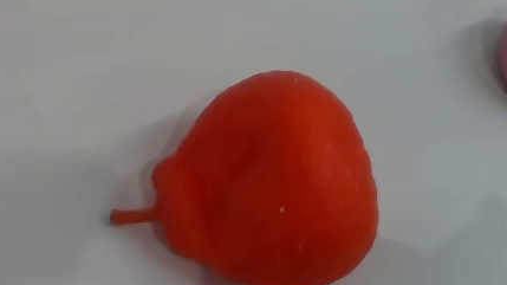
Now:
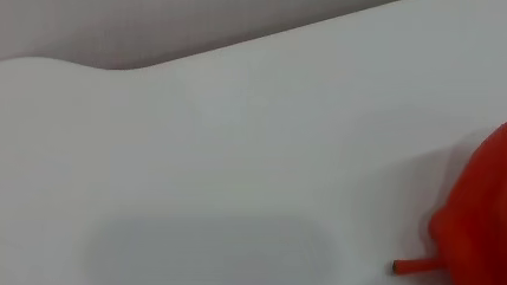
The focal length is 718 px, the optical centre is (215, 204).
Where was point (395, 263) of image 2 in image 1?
[113, 212]
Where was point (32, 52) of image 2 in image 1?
out of view
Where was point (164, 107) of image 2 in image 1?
out of view
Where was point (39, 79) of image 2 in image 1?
out of view
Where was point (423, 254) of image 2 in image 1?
[143, 204]
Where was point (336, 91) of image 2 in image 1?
[44, 27]
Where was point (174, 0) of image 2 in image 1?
out of view
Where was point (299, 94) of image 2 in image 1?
[1, 29]
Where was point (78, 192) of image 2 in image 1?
out of view
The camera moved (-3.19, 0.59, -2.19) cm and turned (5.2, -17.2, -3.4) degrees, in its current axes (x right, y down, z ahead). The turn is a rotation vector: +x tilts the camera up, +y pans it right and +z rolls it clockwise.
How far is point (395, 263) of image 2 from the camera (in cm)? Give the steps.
Match in image 1: (113, 212)
Lens distortion: small
Corrected for the turn = (113, 212) rotated by (-5.2, 17.2, 3.4) degrees = (328, 278)
Parallax in x = 328 − 395 = -67 px
Pixels from centre = 328 − 215 = 113 px
Depth = (focal length × move right − pixels from centre × move ahead) / parallax = (718 × (-3.19) − 113 × (-2.19)) / (-67) = (-2290.42 − (-247.47)) / (-67) = -2042.95 / (-67) = 30.5 cm
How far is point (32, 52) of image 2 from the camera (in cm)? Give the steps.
Match in image 1: out of view, so can't triangulate
Depth ≈ 35.6 cm
